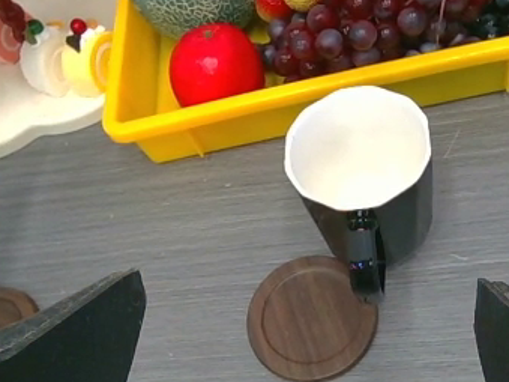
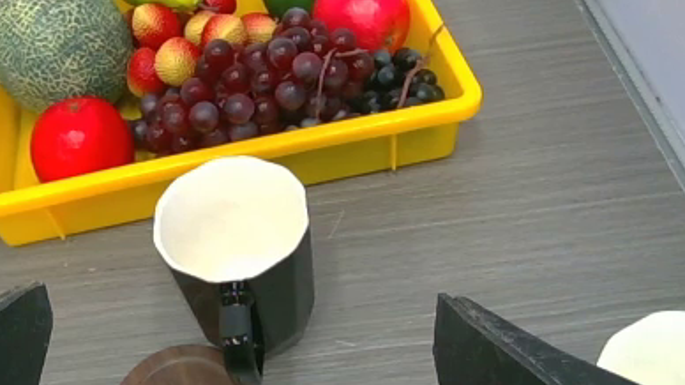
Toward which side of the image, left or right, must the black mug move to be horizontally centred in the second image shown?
Right
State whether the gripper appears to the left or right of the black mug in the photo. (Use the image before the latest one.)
Left
